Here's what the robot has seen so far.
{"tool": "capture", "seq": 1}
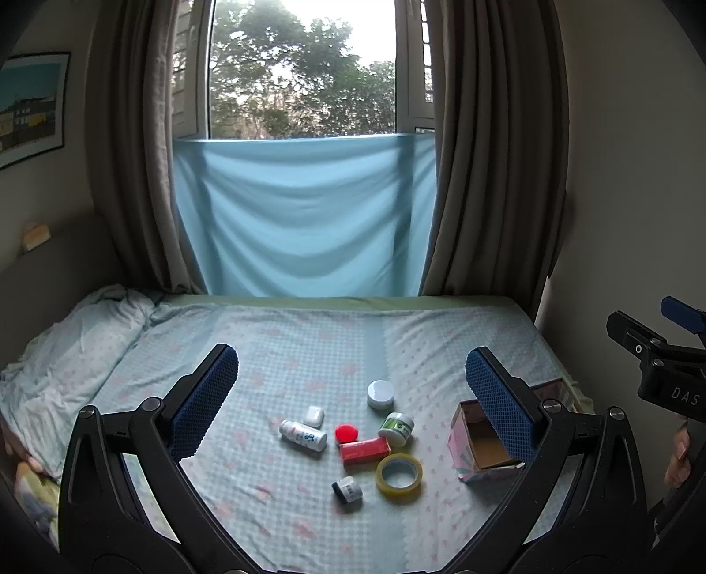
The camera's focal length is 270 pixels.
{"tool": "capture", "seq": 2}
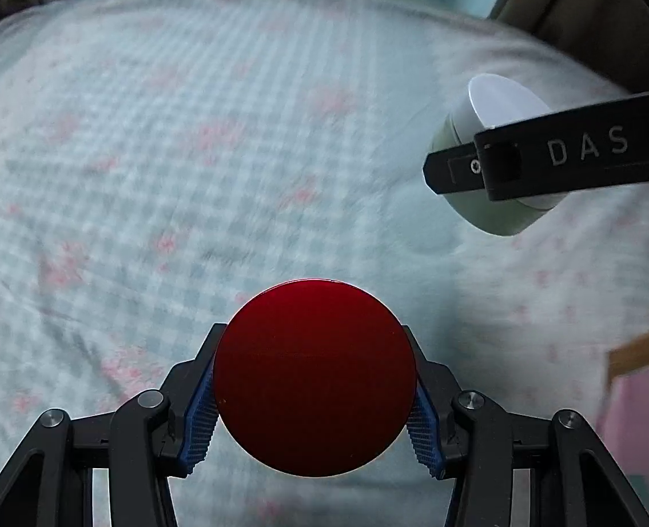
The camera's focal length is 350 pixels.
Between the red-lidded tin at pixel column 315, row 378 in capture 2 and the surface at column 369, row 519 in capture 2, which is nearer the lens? the red-lidded tin at pixel column 315, row 378 in capture 2
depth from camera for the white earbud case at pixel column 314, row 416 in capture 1 approximately 59.0 cm
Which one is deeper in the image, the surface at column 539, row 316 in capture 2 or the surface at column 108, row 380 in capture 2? the surface at column 539, row 316 in capture 2
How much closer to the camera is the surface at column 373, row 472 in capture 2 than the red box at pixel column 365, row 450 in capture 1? 31.4 cm
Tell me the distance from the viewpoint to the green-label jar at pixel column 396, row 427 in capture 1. approximately 51.5 cm
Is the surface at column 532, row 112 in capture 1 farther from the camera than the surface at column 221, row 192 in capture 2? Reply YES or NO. YES
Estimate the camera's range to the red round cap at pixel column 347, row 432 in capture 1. approximately 53.2 cm
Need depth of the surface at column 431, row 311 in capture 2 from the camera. approximately 22.2 cm
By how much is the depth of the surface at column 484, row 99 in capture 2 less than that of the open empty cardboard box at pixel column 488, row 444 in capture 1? 36.1 cm
